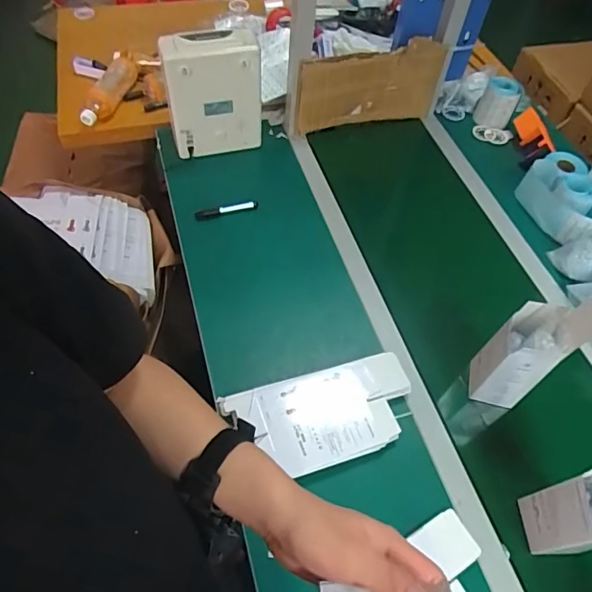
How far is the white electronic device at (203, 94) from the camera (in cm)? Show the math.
Endpoints: (210, 29), (210, 155)
Real size ≈ 27.2 cm
Size in pixels = 155 − 29 = 126 px
Focal length ≈ 480 px
Depth = focal length × real size ÷ size in pixels = 480 × 27.2 ÷ 126 = 103.6 cm
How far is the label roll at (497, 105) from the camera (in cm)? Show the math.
Endpoints: (510, 78), (486, 127)
Real size ≈ 13.8 cm
Size in pixels = √((510 − 486)² + (127 − 78)²) = 55 px
Depth = focal length × real size ÷ size in pixels = 480 × 13.8 ÷ 55 = 120.4 cm
